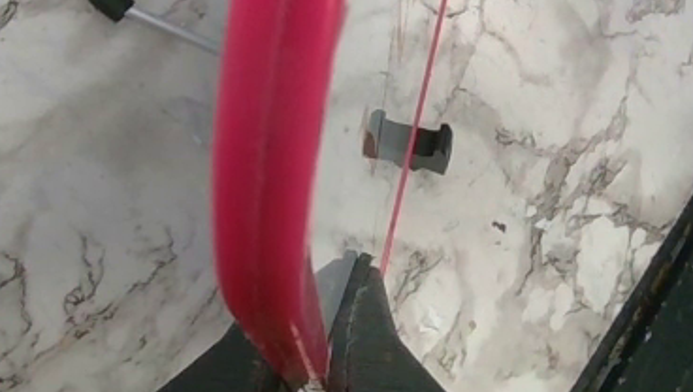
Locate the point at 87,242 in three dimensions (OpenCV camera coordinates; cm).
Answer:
(-9.1, 1.6, 28.8)

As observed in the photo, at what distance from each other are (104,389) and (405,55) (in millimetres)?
204

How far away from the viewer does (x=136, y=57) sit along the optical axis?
309 mm

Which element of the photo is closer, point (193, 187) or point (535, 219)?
point (193, 187)

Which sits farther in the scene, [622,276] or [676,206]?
[676,206]

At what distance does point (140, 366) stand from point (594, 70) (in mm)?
314

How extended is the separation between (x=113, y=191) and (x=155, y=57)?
5.5cm

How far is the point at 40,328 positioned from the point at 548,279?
255 mm

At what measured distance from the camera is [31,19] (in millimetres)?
288

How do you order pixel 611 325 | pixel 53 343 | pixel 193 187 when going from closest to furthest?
pixel 53 343, pixel 193 187, pixel 611 325

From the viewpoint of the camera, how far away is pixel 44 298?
0.906 ft

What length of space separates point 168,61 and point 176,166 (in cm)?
4.2

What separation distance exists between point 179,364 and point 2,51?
5.00 inches

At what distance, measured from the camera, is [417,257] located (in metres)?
0.37

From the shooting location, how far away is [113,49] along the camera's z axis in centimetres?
30.4

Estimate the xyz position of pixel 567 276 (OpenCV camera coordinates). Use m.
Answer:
(0.117, 0.042, 0.432)

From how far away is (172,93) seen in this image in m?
0.32

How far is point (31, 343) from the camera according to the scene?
271mm

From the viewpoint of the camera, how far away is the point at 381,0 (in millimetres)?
386

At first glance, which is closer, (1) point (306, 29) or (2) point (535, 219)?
(1) point (306, 29)

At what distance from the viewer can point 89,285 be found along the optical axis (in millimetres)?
286

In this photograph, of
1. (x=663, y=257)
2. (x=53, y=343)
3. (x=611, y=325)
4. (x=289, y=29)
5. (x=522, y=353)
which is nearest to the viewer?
(x=289, y=29)

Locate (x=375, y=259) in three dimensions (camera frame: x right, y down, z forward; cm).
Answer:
(1.3, 2.8, 36.1)
